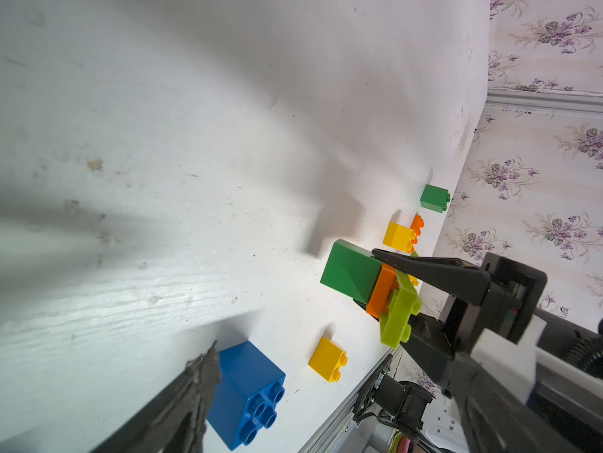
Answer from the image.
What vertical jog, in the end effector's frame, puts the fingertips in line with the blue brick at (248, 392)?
Down 54mm
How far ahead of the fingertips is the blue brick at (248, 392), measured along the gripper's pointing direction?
About 24mm
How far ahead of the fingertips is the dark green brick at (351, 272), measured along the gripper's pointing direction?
About 94mm
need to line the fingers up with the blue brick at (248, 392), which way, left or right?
Left
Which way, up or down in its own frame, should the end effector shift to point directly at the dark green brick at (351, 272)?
Down
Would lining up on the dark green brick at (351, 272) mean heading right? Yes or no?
Yes
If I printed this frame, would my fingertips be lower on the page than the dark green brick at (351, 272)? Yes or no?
Yes
